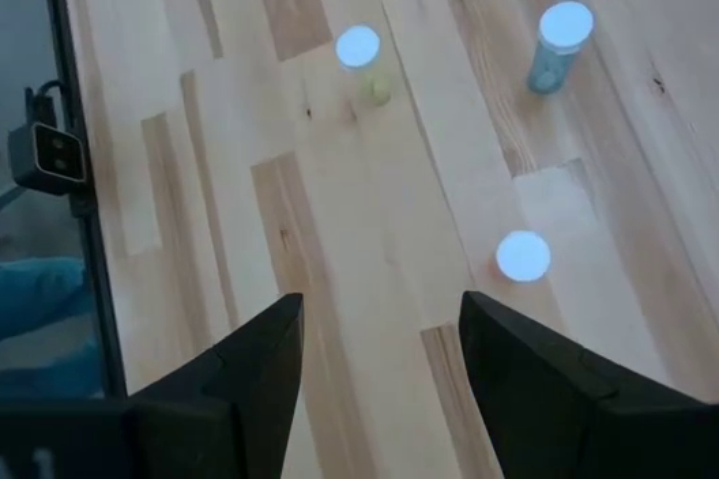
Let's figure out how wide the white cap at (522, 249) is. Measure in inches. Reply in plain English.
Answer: Edge to edge, the white cap at (522, 249) spans 1.0 in.
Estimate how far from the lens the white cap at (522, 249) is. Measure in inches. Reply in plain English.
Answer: The depth of the white cap at (522, 249) is 9.0 in.
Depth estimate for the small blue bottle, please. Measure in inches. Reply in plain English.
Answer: The depth of the small blue bottle is 9.4 in.
